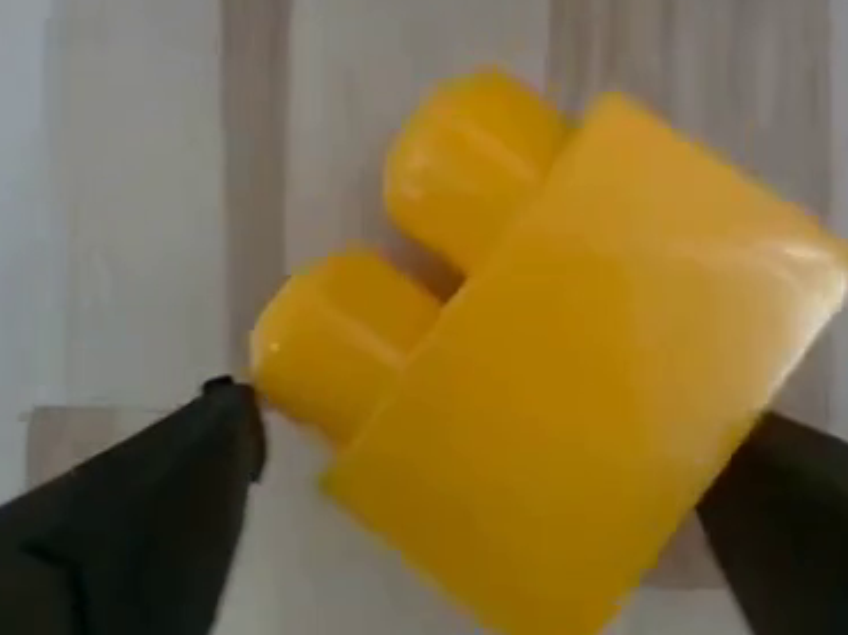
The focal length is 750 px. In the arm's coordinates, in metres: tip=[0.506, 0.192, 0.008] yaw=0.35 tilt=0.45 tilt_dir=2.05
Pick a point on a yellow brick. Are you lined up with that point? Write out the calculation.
Yellow brick: at (562, 422)
Where the gripper would land: (475, 414)
Gap right in the picture: about 0.009 m
Gap up in the picture: about 0.001 m
Picture right, in the arm's axes = (cos(yaw), sin(yaw)) = (cos(0.35), sin(0.35)) = (0.939, 0.343)
Picture up, in the arm's axes = (-sin(yaw), cos(yaw)) = (-0.343, 0.939)
Move = gap right * picture right + gap up * picture up = 0.009 * (0.939, 0.343) + 0.001 * (-0.343, 0.939) = (0.008, 0.004) m
Target = tip + move = (0.506, 0.192) + (0.008, 0.004) = (0.514, 0.196) m
Distance to move = sqrt(0.008^2 + 0.004^2) = 0.009 m
Lined up (within 0.02 m)? 0.009 < 0.02, so yes
